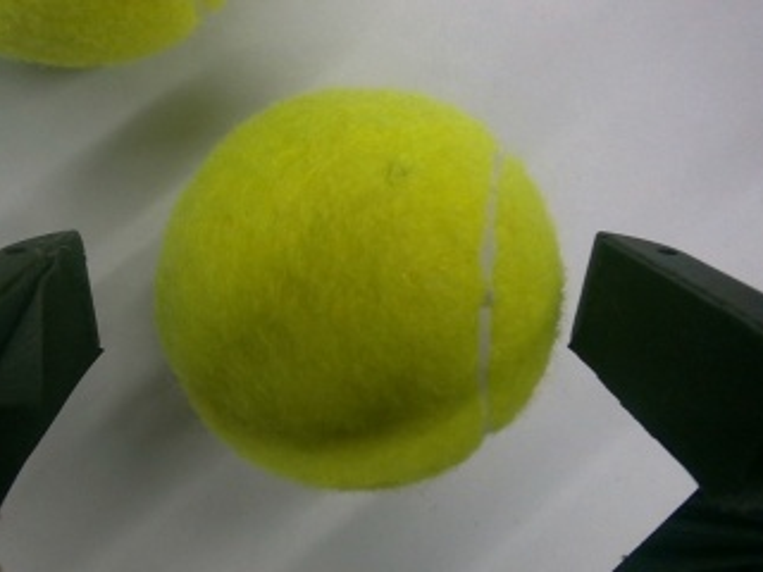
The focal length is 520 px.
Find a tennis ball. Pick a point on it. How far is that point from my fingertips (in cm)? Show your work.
Where the fingertips would meet: pixel (335, 263), depth ~ 10.8 cm
Tennis ball: pixel (358, 277), depth ~ 6.2 cm
Ahead = object depth - fingertip depth = 6.2 - 10.8 = -4.6 cm
Right of the fingertips ~ 0.1 cm
Down from the fingertips ~ 0.4 cm
Distance = sqrt(ahead**2 + right**2 + down**2) = sqrt((-4.6)**2 + 0.1**2 + 0.4**2) = 4.6 cm
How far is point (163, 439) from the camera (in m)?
0.122
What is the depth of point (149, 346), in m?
0.117
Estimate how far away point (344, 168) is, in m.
0.065
